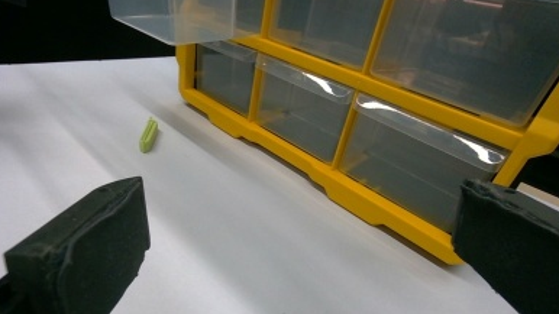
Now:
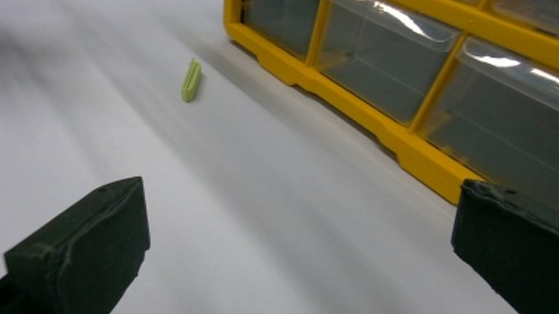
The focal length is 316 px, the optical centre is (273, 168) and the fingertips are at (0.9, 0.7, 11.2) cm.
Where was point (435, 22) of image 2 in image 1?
[336, 83]
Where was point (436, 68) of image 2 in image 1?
[344, 117]
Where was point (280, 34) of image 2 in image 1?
[227, 96]
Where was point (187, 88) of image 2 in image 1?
[144, 140]
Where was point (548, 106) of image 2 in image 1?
[418, 140]
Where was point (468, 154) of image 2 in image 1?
[380, 184]
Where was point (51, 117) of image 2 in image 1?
[14, 165]
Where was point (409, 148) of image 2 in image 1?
[333, 181]
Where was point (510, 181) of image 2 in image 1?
[416, 203]
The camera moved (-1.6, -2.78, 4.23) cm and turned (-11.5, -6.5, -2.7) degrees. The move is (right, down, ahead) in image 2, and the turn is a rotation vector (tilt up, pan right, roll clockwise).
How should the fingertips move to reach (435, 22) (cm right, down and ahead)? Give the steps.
Match in image 1: (336, 83)
Lens distortion: small
Without the rotation = (336, 83) rotated by (11.5, 6.5, 2.7) degrees = (387, 10)
Shift in x = 387 - 435 = -48 px
Pixels from centre = 387 - 273 = 114 px
Depth = (focal length * move right - pixels from centre * move ahead) / shift = (316 * (-1.6) - 114 * 4.23) / (-48) = (-505.6 - 482.22) / (-48) = -987.82 / (-48) = 20.6 cm
Right of the camera ≈ 10.7 cm
Down from the camera ≈ -9.7 cm
Offset = (right, down, depth) - fingertips = (10.7, -9.7, 20.6) - (0.9, 0.7, 11.2) = (9.8, -10.4, 9.4) cm
Between the fingers? no
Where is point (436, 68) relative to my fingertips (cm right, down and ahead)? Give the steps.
Match in image 1: (344, 117)
Lens distortion: small
Without the rotation = (344, 117) rotated by (11.5, 6.5, 2.7) degrees = (392, 50)
Shift in x = 392 - 436 = -44 px
Pixels from centre = 392 - 273 = 119 px
Depth = (focal length * move right - pixels from centre * move ahead) / shift = (316 * (-1.6) - 119 * 4.23) / (-44) = (-505.6 - 503.37) / (-44) = -1008.97 / (-44) = 22.9 cm
Right of the camera ≈ 11.9 cm
Down from the camera ≈ -7.4 cm
Offset = (right, down, depth) - fingertips = (11.9, -7.4, 22.9) - (0.9, 0.7, 11.2) = (11.0, -8.1, 11.7) cm
Between the fingers? no
